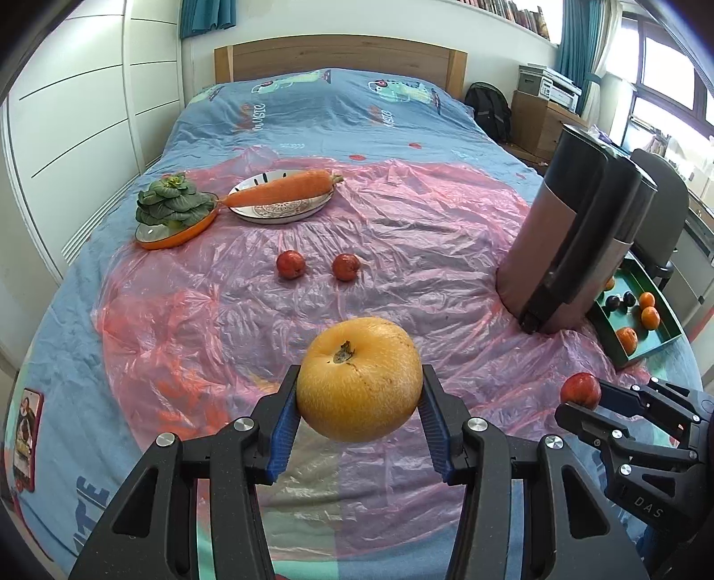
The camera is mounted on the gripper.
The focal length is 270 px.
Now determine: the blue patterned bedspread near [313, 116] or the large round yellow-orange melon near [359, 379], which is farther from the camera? The blue patterned bedspread.
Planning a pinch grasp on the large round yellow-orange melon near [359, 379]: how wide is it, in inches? Approx. 1.8 inches.
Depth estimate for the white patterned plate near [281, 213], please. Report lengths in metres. Approx. 0.408 metres.
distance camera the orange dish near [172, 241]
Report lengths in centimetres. Approx. 35.0 centimetres.
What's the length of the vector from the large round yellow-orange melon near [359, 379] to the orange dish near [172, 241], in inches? Approx. 16.1 inches.
